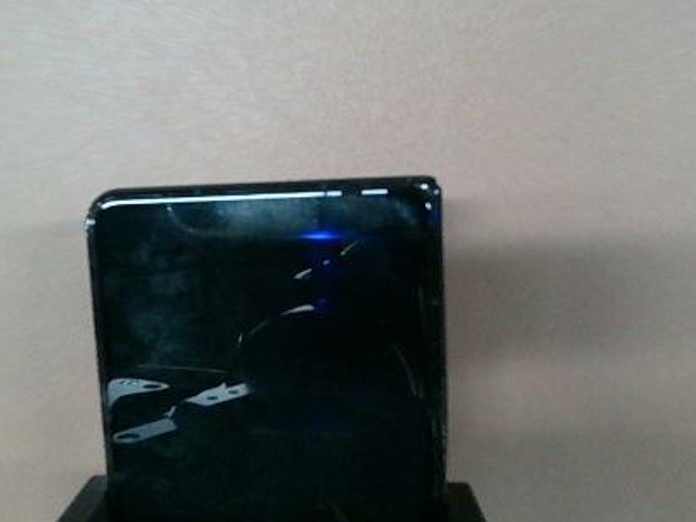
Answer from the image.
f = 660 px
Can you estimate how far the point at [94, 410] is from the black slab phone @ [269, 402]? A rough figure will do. 0.07 m
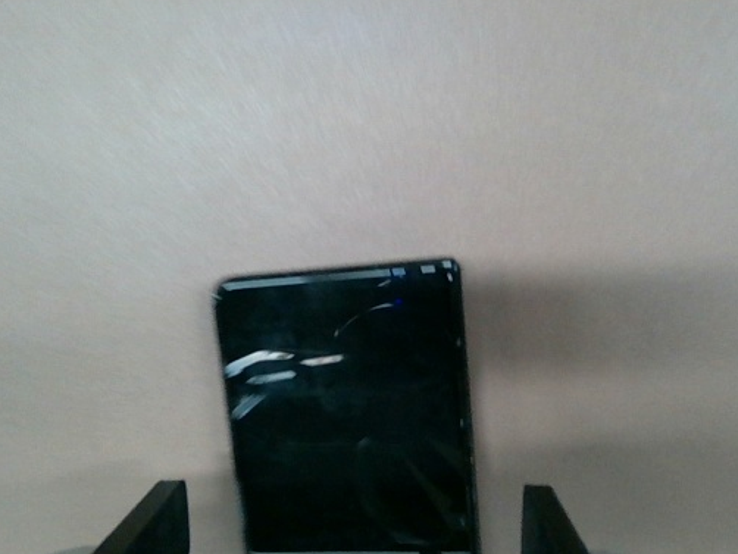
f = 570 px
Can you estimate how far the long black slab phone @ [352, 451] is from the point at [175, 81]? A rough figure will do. 0.12 m
